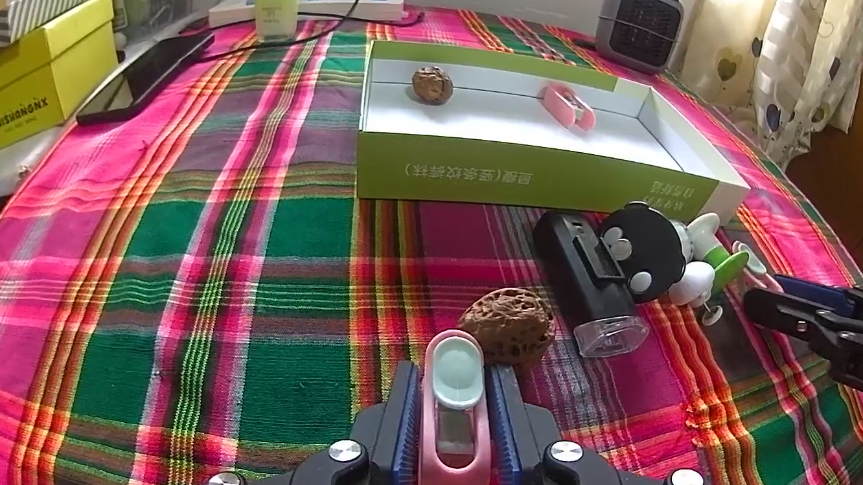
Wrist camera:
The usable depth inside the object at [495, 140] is 1.4 inches.
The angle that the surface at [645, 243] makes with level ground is 51 deg.
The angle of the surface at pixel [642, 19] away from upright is 6 deg.
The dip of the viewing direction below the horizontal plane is 44 deg.
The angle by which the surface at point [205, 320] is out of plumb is 90 deg.
